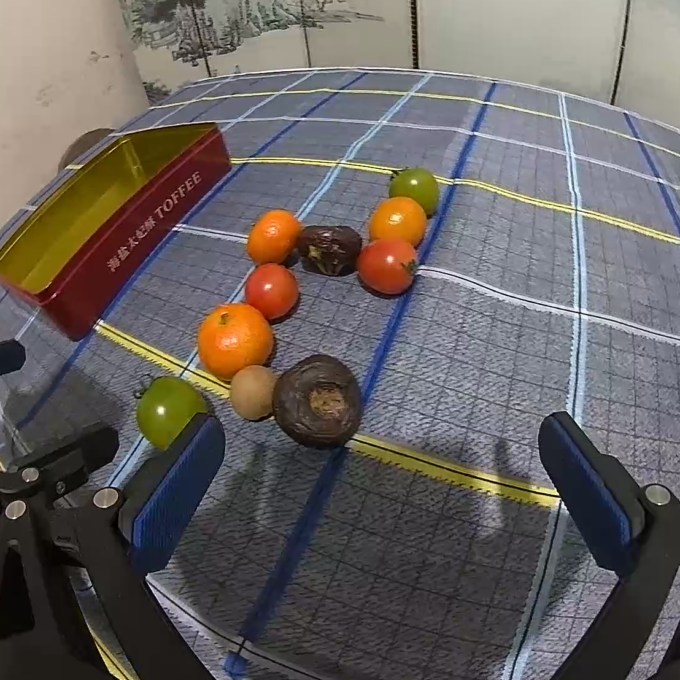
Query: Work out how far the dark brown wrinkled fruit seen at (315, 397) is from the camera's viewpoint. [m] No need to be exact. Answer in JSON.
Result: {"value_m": 0.15}
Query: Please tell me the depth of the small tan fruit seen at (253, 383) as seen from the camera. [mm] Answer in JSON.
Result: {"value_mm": 161}
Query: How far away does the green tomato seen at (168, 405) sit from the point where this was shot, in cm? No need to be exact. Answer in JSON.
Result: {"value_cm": 15}
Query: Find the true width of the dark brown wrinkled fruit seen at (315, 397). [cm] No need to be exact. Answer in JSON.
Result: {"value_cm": 4}
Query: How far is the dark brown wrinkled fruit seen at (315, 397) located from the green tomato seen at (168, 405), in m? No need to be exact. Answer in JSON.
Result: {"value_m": 0.07}
